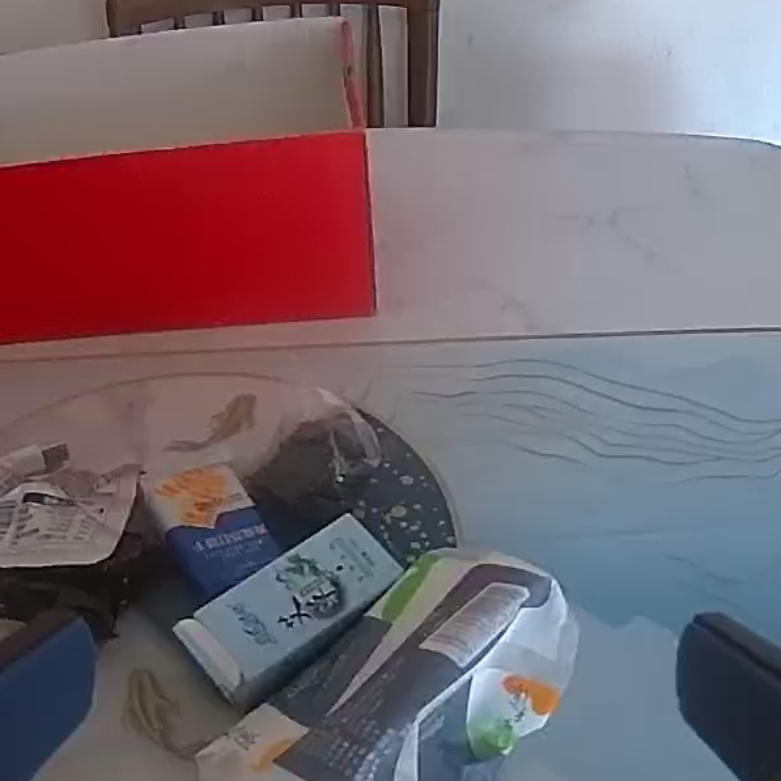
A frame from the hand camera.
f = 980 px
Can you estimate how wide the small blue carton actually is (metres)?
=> My estimate is 0.034 m.
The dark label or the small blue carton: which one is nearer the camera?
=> The dark label is closer.
